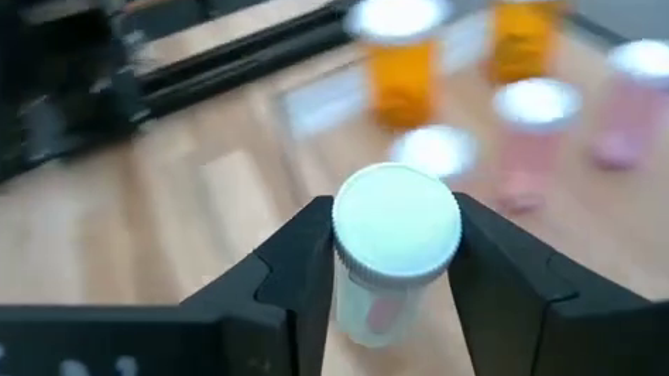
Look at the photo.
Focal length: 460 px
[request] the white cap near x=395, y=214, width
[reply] About 0.025 metres.
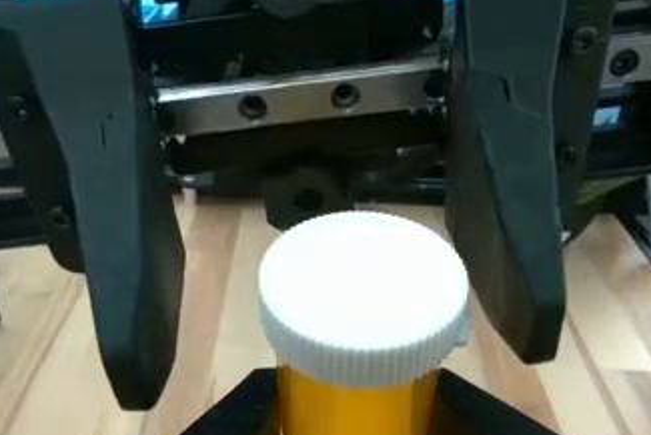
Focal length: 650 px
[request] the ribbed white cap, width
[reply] About 0.025 metres.
